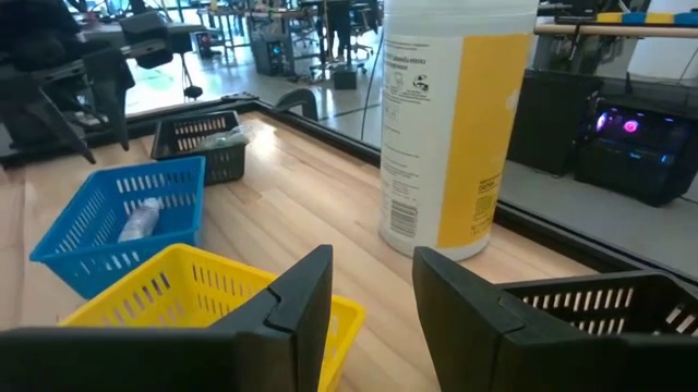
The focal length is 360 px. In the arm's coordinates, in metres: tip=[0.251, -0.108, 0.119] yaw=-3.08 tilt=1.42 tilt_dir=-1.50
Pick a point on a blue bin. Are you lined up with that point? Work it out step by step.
Blue bin: at (95, 216)
Where the gripper would land if lowered vertically: below the image
Error right in the image ≈ -0.254 m
Error up in the image ≈ 0.197 m
Image right, in the arm's axes = (cos(yaw), sin(yaw)) = (cos(-3.08), sin(-3.08)) = (-0.998, -0.062)
Image up, in the arm's axes = (-sin(yaw), cos(yaw)) = (0.062, -0.998)
Move = error right × image right + error up × image up = -0.254 × (-0.998, -0.062) + 0.197 × (0.062, -0.998) = (0.266, -0.181) m
Goal = tip + move = (0.251, -0.108) + (0.266, -0.181) = (0.517, -0.289) m
Distance to move = √(0.266² + (-0.181)²) = 0.322 m
Lined up (within 0.02 m)? 0.322 ≥ 0.02, so no
